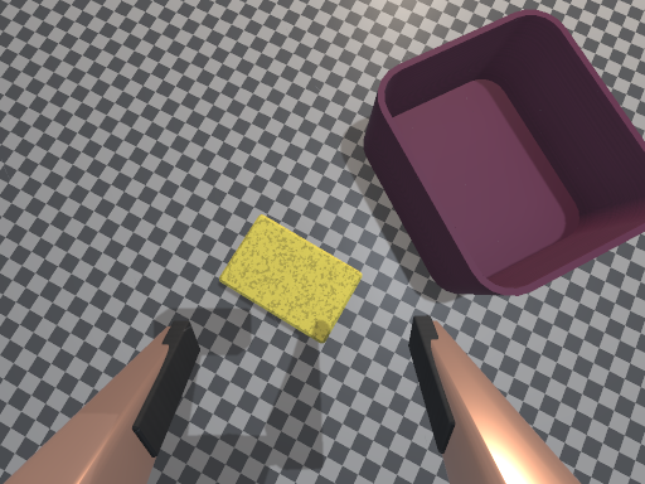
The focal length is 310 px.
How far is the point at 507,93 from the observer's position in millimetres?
270

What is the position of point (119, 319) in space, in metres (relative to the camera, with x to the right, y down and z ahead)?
(-0.161, 0.061, 0.242)

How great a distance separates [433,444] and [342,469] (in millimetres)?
72

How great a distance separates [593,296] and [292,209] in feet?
0.84

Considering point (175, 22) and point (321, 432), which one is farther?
point (175, 22)

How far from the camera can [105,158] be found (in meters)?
0.26

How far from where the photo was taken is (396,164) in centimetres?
21.4

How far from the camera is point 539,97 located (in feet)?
0.80

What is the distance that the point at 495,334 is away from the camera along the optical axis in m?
0.24

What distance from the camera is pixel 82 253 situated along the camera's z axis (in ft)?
0.82

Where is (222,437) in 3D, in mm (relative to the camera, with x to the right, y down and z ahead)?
(-75, 147, 230)

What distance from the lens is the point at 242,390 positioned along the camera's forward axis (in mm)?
235

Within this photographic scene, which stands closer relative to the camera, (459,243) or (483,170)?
(459,243)

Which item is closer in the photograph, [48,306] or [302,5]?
[48,306]

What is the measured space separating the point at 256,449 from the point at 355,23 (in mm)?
372

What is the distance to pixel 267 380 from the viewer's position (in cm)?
23.6

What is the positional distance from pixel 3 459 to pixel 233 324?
7.57 inches
